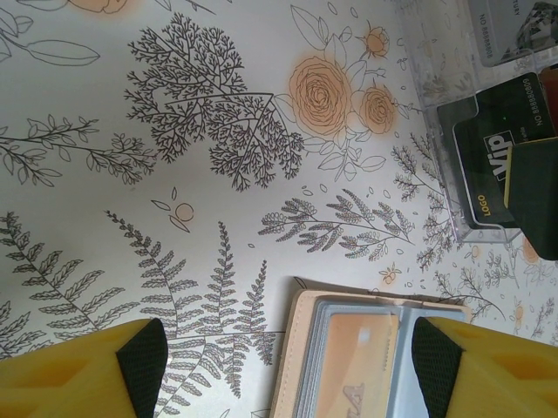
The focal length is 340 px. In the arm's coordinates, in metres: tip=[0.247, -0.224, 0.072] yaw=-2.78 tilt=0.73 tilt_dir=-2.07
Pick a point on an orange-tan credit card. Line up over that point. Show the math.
Orange-tan credit card: at (353, 366)
Going straight down, the gripper lands at: (209, 292)
Gap right in the picture ~ 0.072 m
Gap up in the picture ~ -0.047 m
Picture right, in the arm's axes = (cos(yaw), sin(yaw)) = (cos(-2.78), sin(-2.78)) = (-0.935, -0.354)
Picture up, in the arm's axes = (-sin(yaw), cos(yaw)) = (0.354, -0.935)
Move = gap right * picture right + gap up * picture up = 0.072 * (-0.935, -0.354) + (-0.047) * (0.354, -0.935) = (-0.084, 0.018) m
Target = tip + move = (0.247, -0.224) + (-0.084, 0.018) = (0.163, -0.206) m
Length of the move = sqrt((-0.084)**2 + 0.018**2) = 0.086 m
Lined up to begin with (within 0.02 m)? 0.086 >= 0.02, so no
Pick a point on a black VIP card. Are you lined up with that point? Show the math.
Black VIP card: at (488, 165)
Going straight down, the gripper lands at: (209, 292)
Gap right in the picture ~ 0.168 m
Gap up in the picture ~ 0.059 m
Picture right, in the arm's axes = (cos(yaw), sin(yaw)) = (cos(-2.78), sin(-2.78)) = (-0.935, -0.354)
Picture up, in the arm's axes = (-sin(yaw), cos(yaw)) = (0.354, -0.935)
Move = gap right * picture right + gap up * picture up = 0.168 * (-0.935, -0.354) + 0.059 * (0.354, -0.935) = (-0.136, -0.115) m
Target = tip + move = (0.247, -0.224) + (-0.136, -0.115) = (0.111, -0.339) m
Length of the move = sqrt((-0.136)**2 + (-0.115)**2) = 0.178 m
Lined up (within 0.02 m)? 0.178 >= 0.02, so no
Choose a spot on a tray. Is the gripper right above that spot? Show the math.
Tray: at (453, 205)
Going straight down, the gripper lands at: (209, 292)
Gap right in the picture ~ 0.178 m
Gap up in the picture ~ 0.035 m
Picture right, in the arm's axes = (cos(yaw), sin(yaw)) = (cos(-2.78), sin(-2.78)) = (-0.935, -0.354)
Picture up, in the arm's axes = (-sin(yaw), cos(yaw)) = (0.354, -0.935)
Move = gap right * picture right + gap up * picture up = 0.178 * (-0.935, -0.354) + 0.035 * (0.354, -0.935) = (-0.154, -0.096) m
Target = tip + move = (0.247, -0.224) + (-0.154, -0.096) = (0.093, -0.320) m
Length of the move = sqrt((-0.154)**2 + (-0.096)**2) = 0.181 m
Lined up (within 0.02 m)? 0.181 >= 0.02, so no
